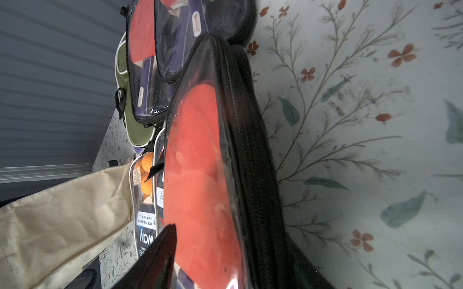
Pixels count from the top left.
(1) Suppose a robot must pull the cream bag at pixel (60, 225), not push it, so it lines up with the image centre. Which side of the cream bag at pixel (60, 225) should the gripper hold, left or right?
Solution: right
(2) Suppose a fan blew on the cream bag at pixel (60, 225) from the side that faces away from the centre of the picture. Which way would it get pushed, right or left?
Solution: right
